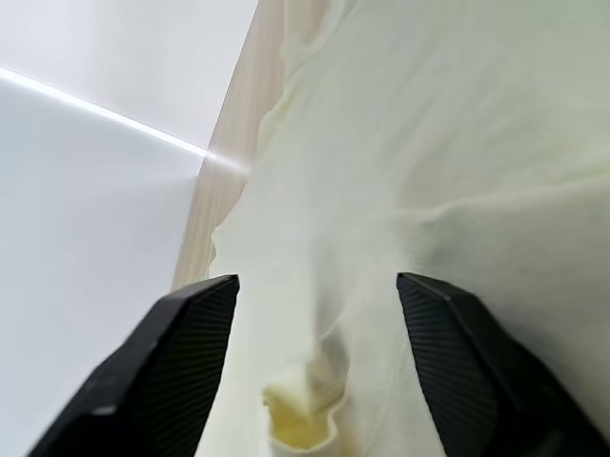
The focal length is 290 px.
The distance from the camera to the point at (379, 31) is 15.9 centimetres.
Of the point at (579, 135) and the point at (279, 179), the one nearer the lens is the point at (579, 135).
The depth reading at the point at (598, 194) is 6.7 centimetres.
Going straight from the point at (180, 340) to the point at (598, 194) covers 10.2 centimetres.
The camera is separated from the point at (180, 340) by 6.3 centimetres.
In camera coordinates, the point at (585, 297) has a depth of 6.7 centimetres.
